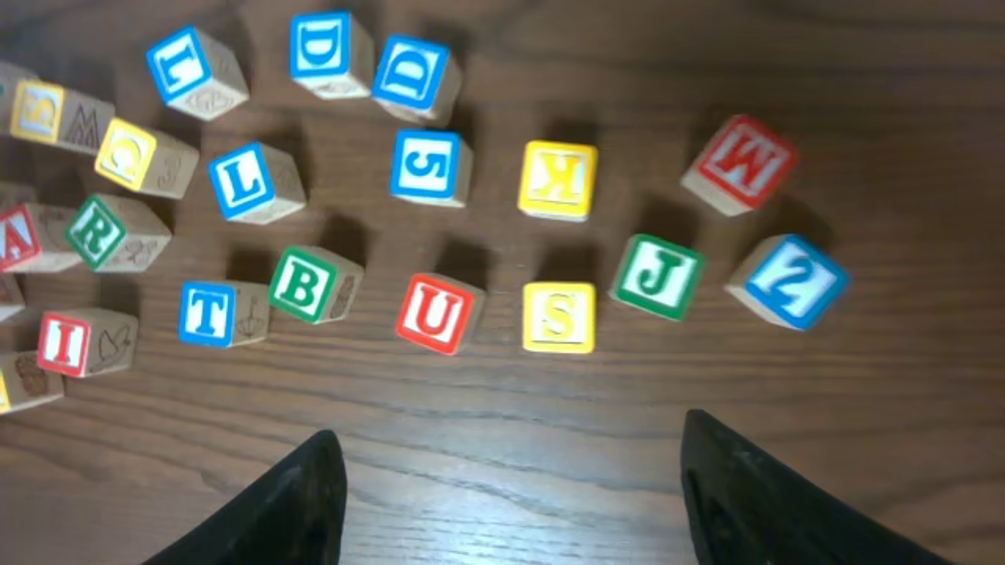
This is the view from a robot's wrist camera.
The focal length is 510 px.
Does the yellow-topped end cube at (x=559, y=303) measure over 2 inches across? Reply YES or NO.
NO
Assess: is the green cube at (x=661, y=266) narrow enough for a finger spread of 2.6 inches? Reply YES or NO.
YES
In which direction, left or right, would the green cube at (x=661, y=266) need to slide to be horizontally centred in this wrist-camera image?
left
